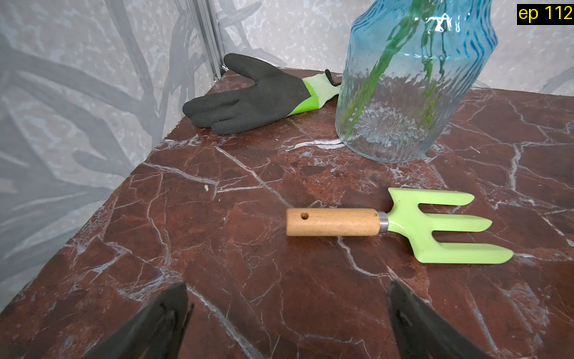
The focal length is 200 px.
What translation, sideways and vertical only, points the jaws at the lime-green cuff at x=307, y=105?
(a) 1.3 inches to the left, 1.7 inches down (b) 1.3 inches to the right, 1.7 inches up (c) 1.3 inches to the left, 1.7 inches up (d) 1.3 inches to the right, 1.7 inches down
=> (b)
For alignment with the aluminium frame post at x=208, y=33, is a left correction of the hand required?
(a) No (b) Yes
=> (b)
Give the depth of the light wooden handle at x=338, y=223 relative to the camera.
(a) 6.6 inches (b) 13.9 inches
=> (a)
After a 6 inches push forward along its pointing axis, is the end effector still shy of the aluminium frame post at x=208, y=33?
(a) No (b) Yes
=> (b)
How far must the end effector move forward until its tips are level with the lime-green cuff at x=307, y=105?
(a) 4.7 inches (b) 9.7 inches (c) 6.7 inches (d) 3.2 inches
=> (b)
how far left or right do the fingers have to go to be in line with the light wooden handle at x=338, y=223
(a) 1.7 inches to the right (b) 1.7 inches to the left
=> (a)
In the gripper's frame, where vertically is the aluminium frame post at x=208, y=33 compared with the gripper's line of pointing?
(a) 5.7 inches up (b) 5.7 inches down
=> (a)
